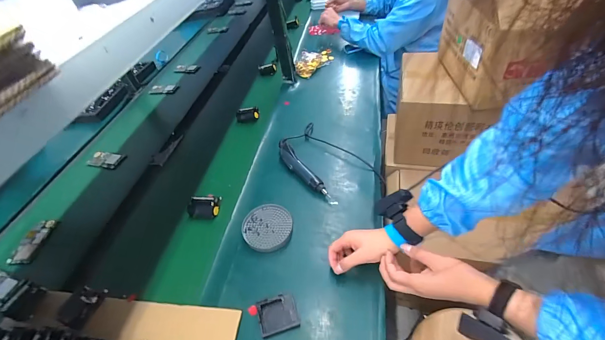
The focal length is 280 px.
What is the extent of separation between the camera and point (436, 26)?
1110mm

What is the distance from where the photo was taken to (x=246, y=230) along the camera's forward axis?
65.6 centimetres

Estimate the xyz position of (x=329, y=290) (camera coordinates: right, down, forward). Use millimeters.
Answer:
(53, 237, 560)

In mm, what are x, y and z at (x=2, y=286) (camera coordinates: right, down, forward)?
(-688, 268, 652)

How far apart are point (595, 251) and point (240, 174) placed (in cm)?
80.0

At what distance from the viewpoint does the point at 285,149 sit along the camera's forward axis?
2.636ft

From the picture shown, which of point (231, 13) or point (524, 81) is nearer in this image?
point (524, 81)

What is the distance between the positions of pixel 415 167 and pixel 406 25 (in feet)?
1.76

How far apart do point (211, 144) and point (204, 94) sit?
10.61 inches

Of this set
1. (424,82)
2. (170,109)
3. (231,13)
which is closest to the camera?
(424,82)

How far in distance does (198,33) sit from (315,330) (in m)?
1.66

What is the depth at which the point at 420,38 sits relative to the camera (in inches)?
45.25

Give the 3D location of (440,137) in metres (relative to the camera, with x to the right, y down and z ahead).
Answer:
(0.439, -0.105, 0.905)

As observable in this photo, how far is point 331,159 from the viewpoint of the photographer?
80.7 cm

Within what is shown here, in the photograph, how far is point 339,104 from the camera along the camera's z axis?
98.3 cm

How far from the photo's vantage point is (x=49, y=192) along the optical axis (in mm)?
1009

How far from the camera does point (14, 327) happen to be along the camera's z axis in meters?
0.56

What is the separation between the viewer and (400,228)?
0.51 metres

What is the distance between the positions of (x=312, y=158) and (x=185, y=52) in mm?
1171

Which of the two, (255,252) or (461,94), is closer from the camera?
(255,252)

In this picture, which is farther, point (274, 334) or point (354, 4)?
point (354, 4)

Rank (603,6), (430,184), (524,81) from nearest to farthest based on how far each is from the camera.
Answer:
(430,184)
(603,6)
(524,81)

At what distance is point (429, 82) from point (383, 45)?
316 millimetres
